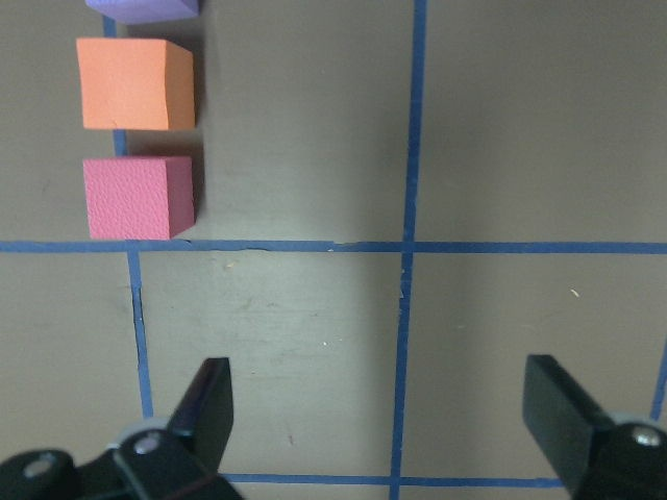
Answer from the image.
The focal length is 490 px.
how much do we shift the wrist sideways to center the fingers on the pinkish-red block located at 138,195
[cm] Format: JSON Count right as positive. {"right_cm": -16.3}
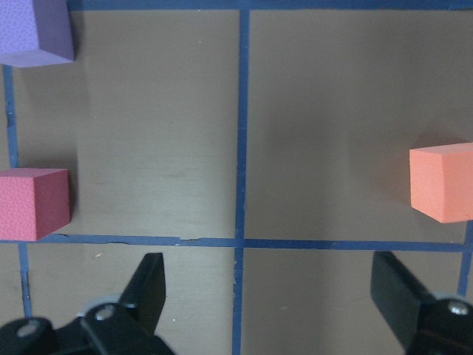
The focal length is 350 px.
how much do we shift the wrist sideways to center the fingers on the pinkish-red block located at 33,194
[cm] Format: JSON Count right as positive. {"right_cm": -20.1}
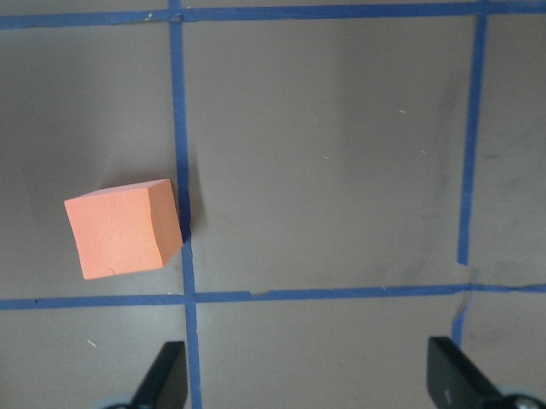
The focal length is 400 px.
how much do we shift the wrist sideways to center the fingers on the orange block
[cm] Format: JSON Use signs: + is right. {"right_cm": -12.0}
